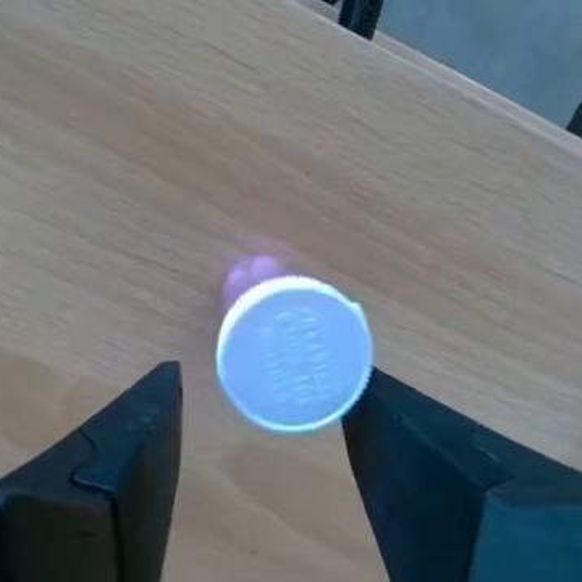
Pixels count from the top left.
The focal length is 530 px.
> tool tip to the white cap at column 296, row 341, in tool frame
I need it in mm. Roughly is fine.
right: 2 millimetres, up: 17 millimetres, back: 16 millimetres
